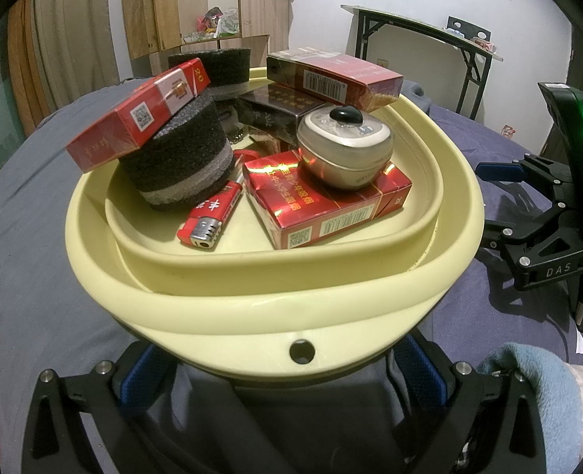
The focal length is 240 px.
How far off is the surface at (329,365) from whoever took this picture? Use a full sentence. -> The surface at (329,365) is at a depth of 6.9 centimetres.
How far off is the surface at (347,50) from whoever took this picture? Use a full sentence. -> The surface at (347,50) is at a depth of 143.4 centimetres.
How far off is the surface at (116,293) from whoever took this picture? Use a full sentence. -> The surface at (116,293) is at a depth of 7.9 centimetres.
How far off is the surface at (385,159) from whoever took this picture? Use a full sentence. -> The surface at (385,159) is at a depth of 11.9 centimetres.
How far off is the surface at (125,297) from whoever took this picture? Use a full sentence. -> The surface at (125,297) is at a depth of 7.9 centimetres.
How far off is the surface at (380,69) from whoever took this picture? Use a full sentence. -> The surface at (380,69) is at a depth of 14.4 centimetres.
